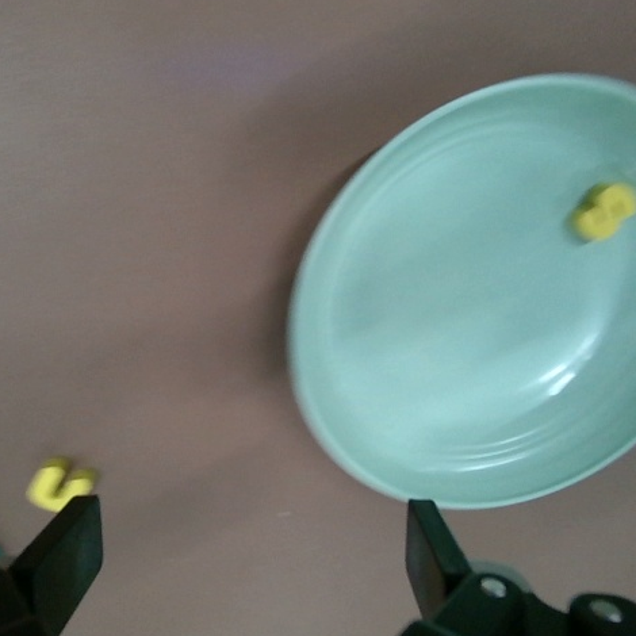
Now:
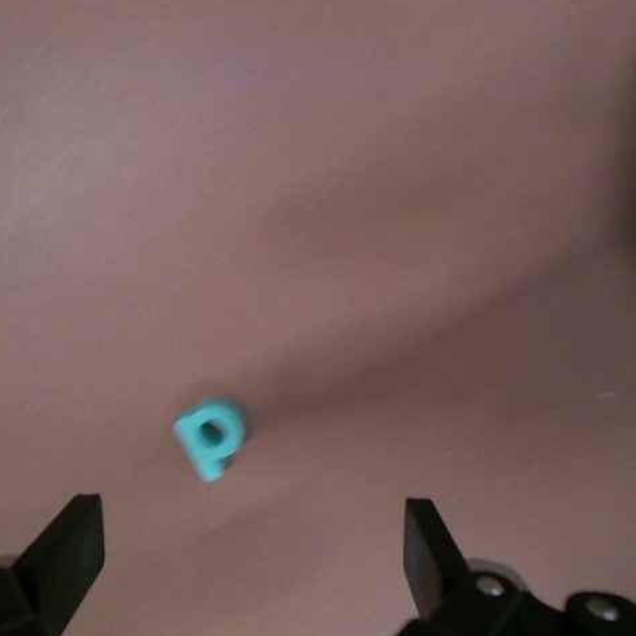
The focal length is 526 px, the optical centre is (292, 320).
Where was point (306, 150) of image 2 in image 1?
[22, 359]
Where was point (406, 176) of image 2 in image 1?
[109, 375]
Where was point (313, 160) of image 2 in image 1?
[29, 366]
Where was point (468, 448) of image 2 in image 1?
[192, 556]
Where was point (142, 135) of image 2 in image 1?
out of view
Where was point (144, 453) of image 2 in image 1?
out of view
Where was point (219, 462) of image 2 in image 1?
out of view
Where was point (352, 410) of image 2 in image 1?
hidden
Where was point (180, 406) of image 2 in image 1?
out of view
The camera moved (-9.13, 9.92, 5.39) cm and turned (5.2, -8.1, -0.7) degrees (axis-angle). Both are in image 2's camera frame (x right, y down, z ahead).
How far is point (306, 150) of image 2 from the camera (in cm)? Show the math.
Match in image 1: (22, 359)
Lens distortion: small
Corrected for the turn = (22, 359) rotated by (-5.2, 8.1, 0.7) degrees = (107, 401)
Disparity in y = 401 - 150 = 251 px
Pixels from centre = 401 - 320 = 81 px
Depth = (focal length * move down - pixels from centre * move ahead) / disparity = (526 * 9.92 - 81 * 5.39) / 251 = (5217.92 - 436.59) / 251 = 4781.33 / 251 = 19.0 cm
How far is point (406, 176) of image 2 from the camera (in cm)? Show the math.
Match in image 1: (109, 375)
Lens distortion: small
Corrected for the turn = (109, 375) rotated by (-5.2, 8.1, 0.7) degrees = (186, 419)
Disparity in y = 419 - 176 = 243 px
Pixels from centre = 419 - 320 = 99 px
Depth = (focal length * move down - pixels from centre * move ahead) / disparity = (526 * 9.92 - 99 * 5.39) / 243 = (5217.92 - 533.61) / 243 = 4684.31 / 243 = 19.3 cm
